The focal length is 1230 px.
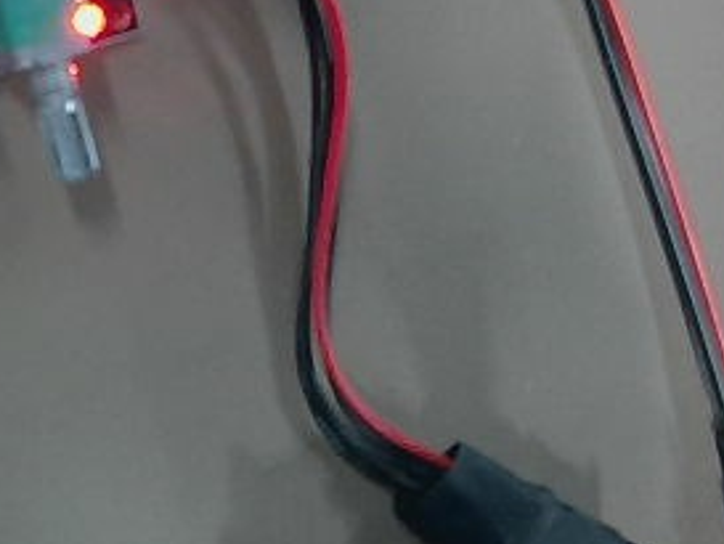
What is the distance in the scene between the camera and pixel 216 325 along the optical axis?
17.4 cm

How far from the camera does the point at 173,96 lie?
16.7 centimetres

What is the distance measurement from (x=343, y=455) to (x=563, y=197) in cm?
5.2

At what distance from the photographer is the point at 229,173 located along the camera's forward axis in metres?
0.172

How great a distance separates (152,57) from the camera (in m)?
0.165

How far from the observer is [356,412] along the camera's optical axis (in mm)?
181

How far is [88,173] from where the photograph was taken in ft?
0.502

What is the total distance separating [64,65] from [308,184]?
4.2cm

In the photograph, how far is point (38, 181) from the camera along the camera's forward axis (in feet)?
0.526

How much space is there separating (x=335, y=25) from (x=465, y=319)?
51mm

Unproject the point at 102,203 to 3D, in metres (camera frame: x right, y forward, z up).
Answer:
(-0.035, 0.164, 0.009)

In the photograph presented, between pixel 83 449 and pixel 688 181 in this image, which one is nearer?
pixel 83 449

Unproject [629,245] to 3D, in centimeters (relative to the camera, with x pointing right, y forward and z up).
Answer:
(4.1, 20.1, 0.4)

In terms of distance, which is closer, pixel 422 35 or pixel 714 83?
pixel 422 35

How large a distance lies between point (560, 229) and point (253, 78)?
55mm

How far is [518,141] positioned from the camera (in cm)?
19.0

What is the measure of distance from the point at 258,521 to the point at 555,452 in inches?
1.96

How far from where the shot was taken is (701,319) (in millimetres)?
206

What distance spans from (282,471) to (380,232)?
0.124 ft

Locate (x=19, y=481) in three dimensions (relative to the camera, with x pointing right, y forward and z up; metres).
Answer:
(-0.047, 0.164, -0.029)
